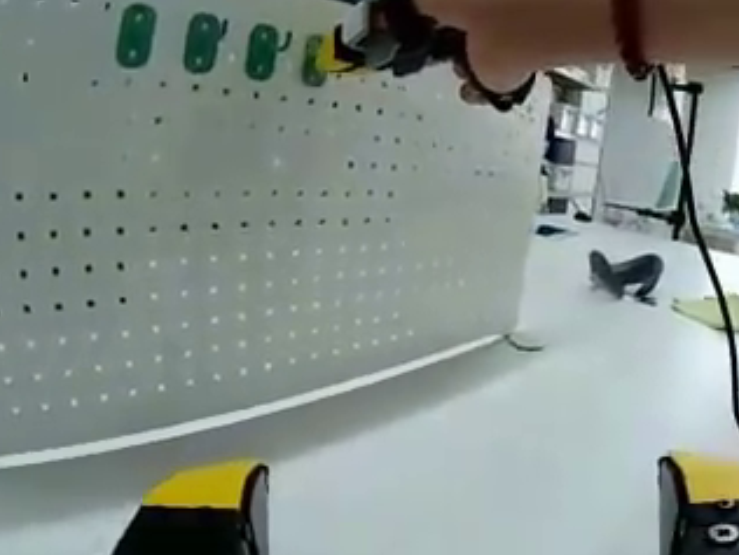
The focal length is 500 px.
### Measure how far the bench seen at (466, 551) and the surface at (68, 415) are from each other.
About 30.9 cm, straight-line.

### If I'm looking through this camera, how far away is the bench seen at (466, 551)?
Its depth is about 29.7 cm.

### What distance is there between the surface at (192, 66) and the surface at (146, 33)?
About 4.5 cm, straight-line.

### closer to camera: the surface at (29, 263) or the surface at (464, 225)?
It looks like the surface at (29, 263) is nearer.

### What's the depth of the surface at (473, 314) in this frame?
62.4 cm from the camera.

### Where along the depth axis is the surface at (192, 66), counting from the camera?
Somewhere near 31.9 cm.

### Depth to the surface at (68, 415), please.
The surface at (68, 415) sits about 32.7 cm away.

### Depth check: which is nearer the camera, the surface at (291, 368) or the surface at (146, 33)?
The surface at (146, 33).

